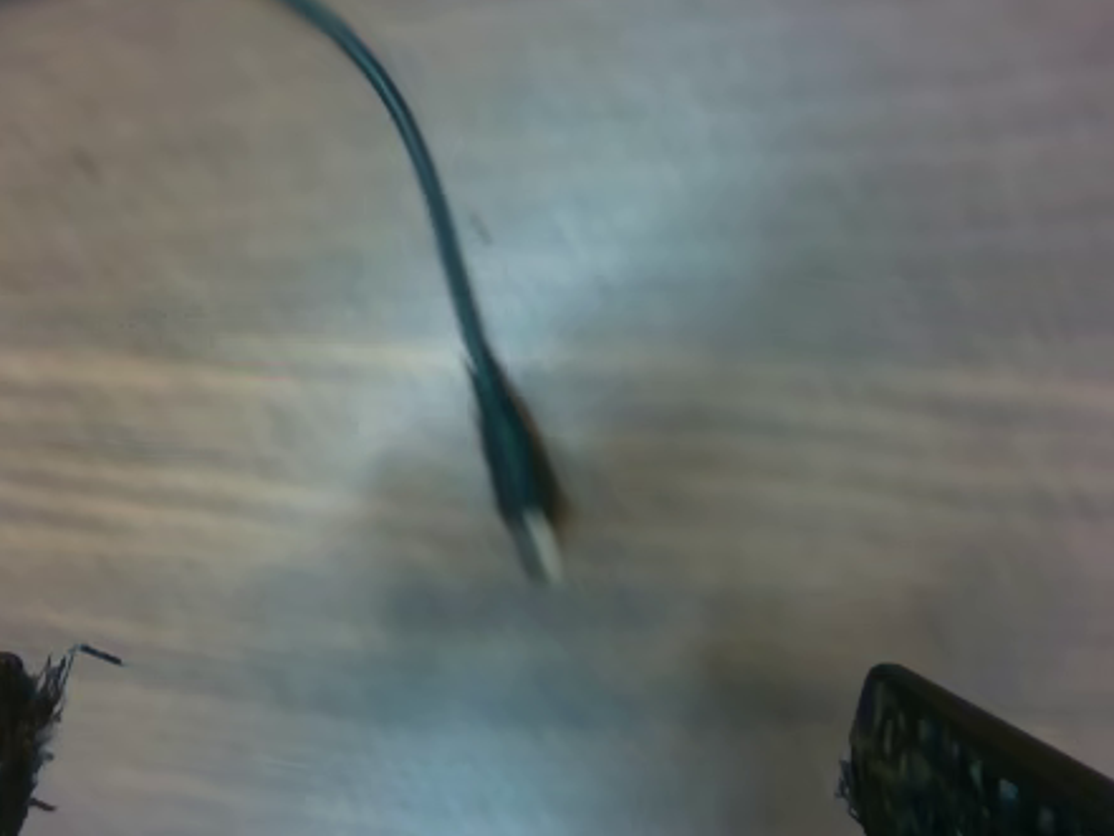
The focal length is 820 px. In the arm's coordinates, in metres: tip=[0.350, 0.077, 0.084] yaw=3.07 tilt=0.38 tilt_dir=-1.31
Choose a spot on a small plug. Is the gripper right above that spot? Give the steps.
Small plug: at (514, 455)
Going straight down, the gripper lands at: (512, 527)
Error right in the image ≈ 0.000 m
Error up in the image ≈ 0.017 m
Image right, in the arm's axes = (cos(yaw), sin(yaw)) = (cos(3.07), sin(3.07)) = (-0.997, 0.072)
Image up, in the arm's axes = (-sin(yaw), cos(yaw)) = (-0.072, -0.997)
Move = error right × image right + error up × image up = 0.000 × (-0.997, 0.072) + 0.017 × (-0.072, -0.997) = (-0.001, -0.017) m
Target = tip + move = (0.350, 0.077) + (-0.001, -0.017) = (0.349, 0.060) m
Length of the move = √((-0.001)² + (-0.017)²) = 0.017 m
Lined up (within 0.02 m)? 0.017 < 0.02, so yes
